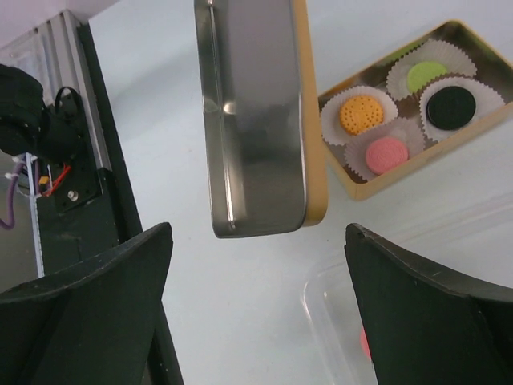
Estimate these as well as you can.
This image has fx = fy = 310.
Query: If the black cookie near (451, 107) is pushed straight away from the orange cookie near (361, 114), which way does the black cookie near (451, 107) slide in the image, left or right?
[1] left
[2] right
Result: 2
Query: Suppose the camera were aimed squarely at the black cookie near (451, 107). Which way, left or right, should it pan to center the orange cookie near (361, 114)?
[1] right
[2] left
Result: 2
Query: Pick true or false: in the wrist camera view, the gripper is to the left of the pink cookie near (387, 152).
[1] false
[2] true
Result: 2
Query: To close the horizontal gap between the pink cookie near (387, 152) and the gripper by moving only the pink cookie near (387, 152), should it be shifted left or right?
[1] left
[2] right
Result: 1
